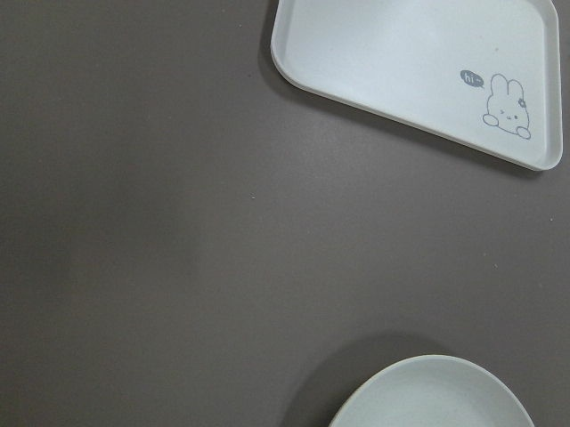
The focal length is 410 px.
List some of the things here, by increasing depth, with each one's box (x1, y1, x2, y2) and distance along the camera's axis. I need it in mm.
white bowl: [330, 356, 533, 427], 307 mm
white rectangular tray: [272, 0, 563, 170], 408 mm

